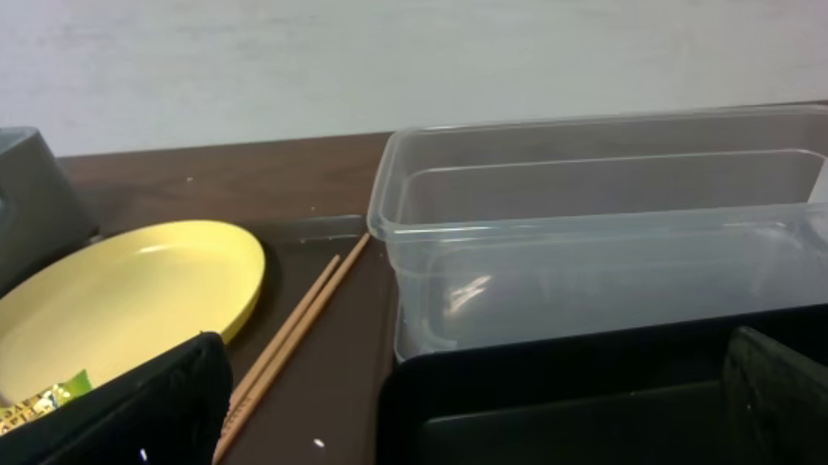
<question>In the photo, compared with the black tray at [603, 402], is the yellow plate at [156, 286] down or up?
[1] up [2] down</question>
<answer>[1] up</answer>
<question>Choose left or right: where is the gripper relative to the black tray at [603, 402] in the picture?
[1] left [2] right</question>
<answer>[1] left</answer>
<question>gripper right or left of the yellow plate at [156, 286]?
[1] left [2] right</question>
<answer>[2] right</answer>
